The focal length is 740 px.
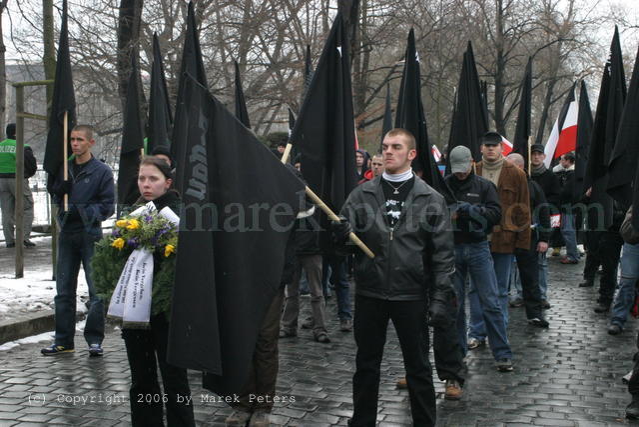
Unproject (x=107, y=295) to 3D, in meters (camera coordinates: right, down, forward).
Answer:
(-1.39, 0.53, 4.81)

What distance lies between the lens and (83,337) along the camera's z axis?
8.29 metres

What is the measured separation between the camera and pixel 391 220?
5246mm

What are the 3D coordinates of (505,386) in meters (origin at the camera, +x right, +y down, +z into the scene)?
(1.63, 1.52, 6.46)

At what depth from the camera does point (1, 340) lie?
7801 mm

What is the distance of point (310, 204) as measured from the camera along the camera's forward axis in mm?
6258

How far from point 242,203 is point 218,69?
45.8ft

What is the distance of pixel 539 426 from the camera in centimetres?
535

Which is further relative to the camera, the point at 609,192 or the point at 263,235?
the point at 609,192

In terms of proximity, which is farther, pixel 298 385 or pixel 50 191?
pixel 50 191

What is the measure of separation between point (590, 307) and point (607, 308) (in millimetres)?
388

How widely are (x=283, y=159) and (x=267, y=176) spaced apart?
53 cm

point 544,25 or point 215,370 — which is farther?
point 544,25

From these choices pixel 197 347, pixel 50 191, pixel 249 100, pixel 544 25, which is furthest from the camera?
pixel 544 25

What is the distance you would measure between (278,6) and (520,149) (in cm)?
1089

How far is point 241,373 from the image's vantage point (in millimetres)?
4262

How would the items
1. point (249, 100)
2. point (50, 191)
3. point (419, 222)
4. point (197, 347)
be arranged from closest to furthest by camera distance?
point (197, 347) → point (419, 222) → point (50, 191) → point (249, 100)

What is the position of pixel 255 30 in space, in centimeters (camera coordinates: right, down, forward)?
(-153, -435, 1753)

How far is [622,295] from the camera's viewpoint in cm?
856

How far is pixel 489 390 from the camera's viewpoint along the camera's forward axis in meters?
6.35

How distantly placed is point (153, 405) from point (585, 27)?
1218 inches

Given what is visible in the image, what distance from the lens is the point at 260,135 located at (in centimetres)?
2309

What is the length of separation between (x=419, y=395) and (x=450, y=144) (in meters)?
4.54
